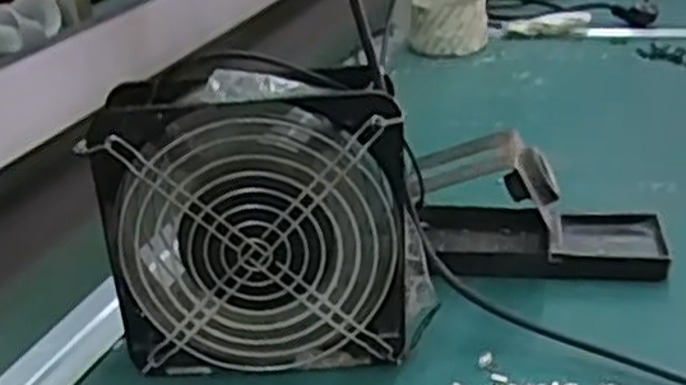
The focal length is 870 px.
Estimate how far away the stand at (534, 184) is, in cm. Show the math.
Edge pixels: (418, 213), (659, 221)
Actual size ≈ 15.1 cm
Apparent size = sqrt((659 - 418)^2 + (221 - 213)^2) = 241 px
Depth = focal length * actual size / apparent size = 870 * 15.1 / 241 = 54.5 cm
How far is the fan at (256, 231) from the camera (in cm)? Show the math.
Edge pixels: (102, 231), (417, 231)
Actual size ≈ 16.3 cm
Apparent size = 417 - 102 = 315 px
Depth = focal length * actual size / apparent size = 870 * 16.3 / 315 = 45.0 cm
